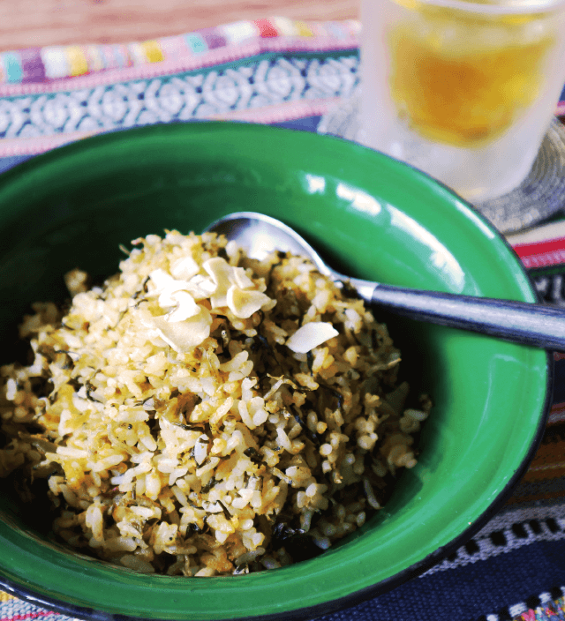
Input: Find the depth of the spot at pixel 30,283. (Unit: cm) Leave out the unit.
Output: 33.1
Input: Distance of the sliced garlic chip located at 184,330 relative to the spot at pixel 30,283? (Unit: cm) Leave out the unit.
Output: 8.7
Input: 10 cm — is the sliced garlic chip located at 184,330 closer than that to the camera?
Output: no
